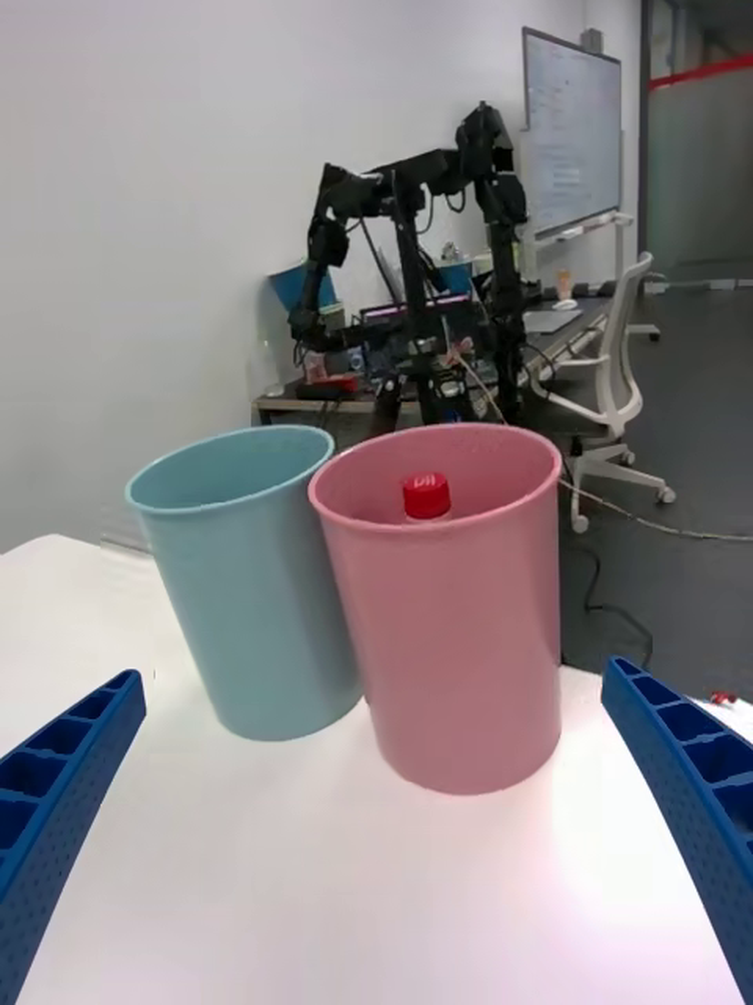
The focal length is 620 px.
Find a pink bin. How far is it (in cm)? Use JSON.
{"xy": [458, 654], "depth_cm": 37.6}
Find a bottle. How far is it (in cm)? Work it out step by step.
Pixel: (430, 497)
Endpoints: (403, 500), (448, 495)
Size in the image = √((448 − 403)² + (500 − 495)²) = 45 px
Actual size ≈ 3.0 cm
Depth = focal length × actual size / size in the image = 620 × 3.0 / 45 = 41.3 cm
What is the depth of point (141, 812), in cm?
46.5
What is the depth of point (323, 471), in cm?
43.3
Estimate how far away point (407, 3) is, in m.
2.486
